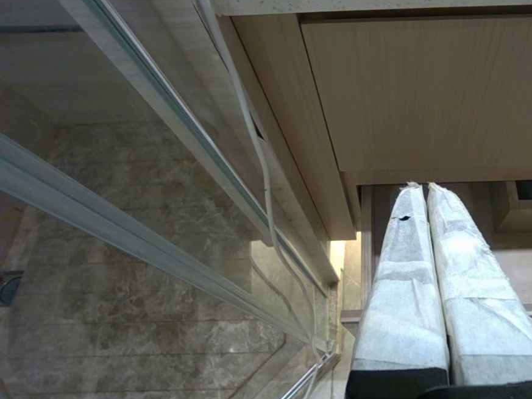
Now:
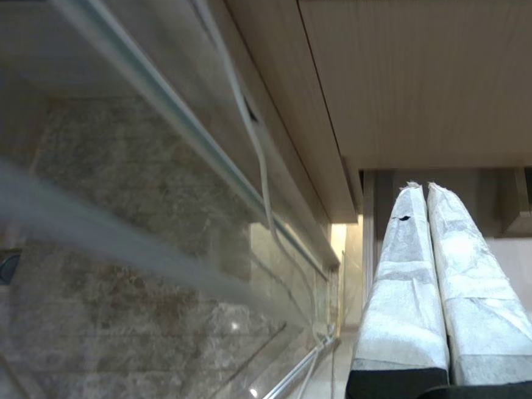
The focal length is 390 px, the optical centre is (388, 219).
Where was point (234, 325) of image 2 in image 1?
[233, 343]
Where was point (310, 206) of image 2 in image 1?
[310, 221]
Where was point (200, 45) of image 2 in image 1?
[211, 66]
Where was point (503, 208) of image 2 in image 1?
[497, 221]
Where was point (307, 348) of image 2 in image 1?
[306, 366]
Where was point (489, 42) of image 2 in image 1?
[476, 61]
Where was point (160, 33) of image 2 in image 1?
[176, 55]
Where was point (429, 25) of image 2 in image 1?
[421, 46]
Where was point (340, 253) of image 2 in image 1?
[339, 270]
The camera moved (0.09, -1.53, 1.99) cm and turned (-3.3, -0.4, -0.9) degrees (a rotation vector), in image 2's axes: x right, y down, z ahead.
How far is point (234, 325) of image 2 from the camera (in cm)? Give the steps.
In image 1: (233, 343)
Lens distortion: small
Without the rotation = (233, 343) rotated by (3.3, 0.4, 0.9) degrees = (237, 316)
Shift in y = 316 - 325 = -9 px, too small to triangulate
Depth: about 86.7 cm
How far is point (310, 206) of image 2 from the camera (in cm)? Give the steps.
In image 1: (310, 221)
Lens distortion: small
Without the rotation = (310, 221) rotated by (3.3, 0.4, 0.9) degrees = (313, 197)
Shift in y = 197 - 206 = -9 px, too small to triangulate
Depth: about 59.5 cm
